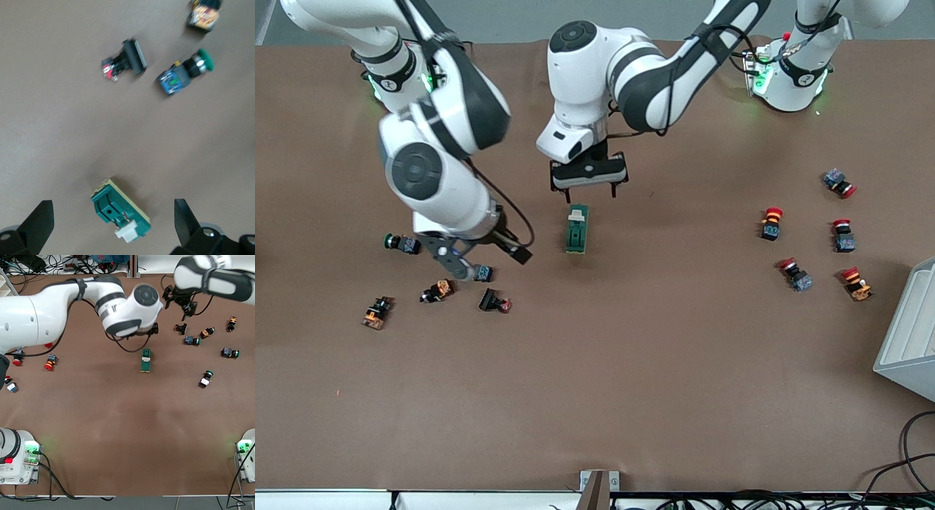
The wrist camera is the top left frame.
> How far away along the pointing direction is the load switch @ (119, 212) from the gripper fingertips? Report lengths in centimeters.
17.2cm
